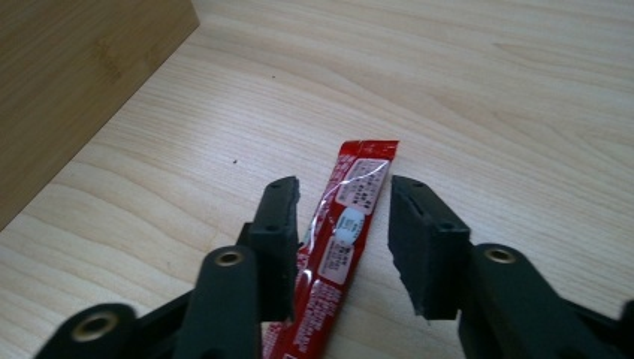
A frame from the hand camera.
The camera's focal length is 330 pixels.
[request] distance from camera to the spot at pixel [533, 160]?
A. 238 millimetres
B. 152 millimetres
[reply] B
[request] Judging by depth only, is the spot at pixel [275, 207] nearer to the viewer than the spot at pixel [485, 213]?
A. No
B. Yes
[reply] B
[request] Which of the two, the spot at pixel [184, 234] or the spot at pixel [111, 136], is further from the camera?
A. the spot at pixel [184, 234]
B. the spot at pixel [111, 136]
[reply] B
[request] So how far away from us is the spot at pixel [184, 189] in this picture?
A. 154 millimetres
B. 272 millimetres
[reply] A
